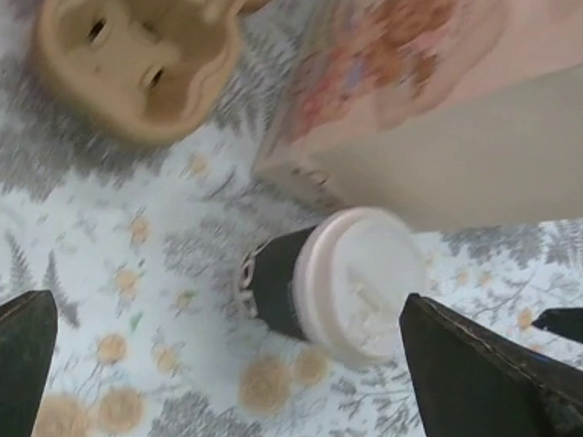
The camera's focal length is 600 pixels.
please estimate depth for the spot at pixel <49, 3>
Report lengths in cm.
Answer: Approximately 29.6 cm.
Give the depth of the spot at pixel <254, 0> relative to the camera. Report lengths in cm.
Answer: Approximately 37.0 cm.
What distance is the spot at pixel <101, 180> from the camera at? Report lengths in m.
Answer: Approximately 0.371 m.
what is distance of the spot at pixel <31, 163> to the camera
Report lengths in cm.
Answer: Approximately 34.7 cm.
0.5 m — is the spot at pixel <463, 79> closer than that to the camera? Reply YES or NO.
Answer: YES.
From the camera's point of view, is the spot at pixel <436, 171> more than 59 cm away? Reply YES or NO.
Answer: NO.
